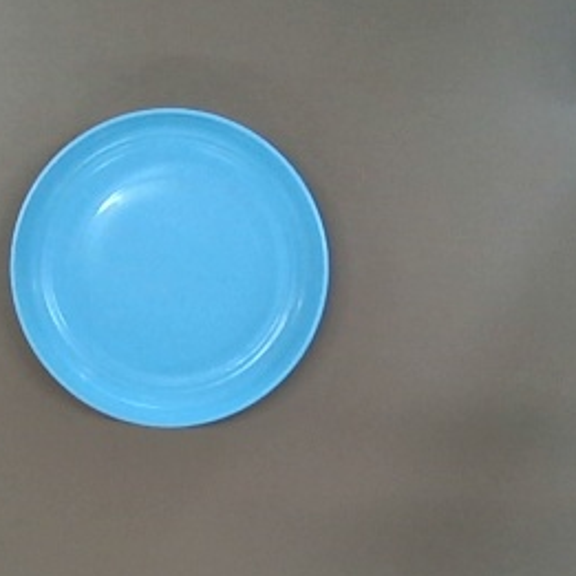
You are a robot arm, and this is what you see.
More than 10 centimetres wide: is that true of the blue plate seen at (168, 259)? Yep
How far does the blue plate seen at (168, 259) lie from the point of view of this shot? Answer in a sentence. The depth of the blue plate seen at (168, 259) is 55.2 centimetres.
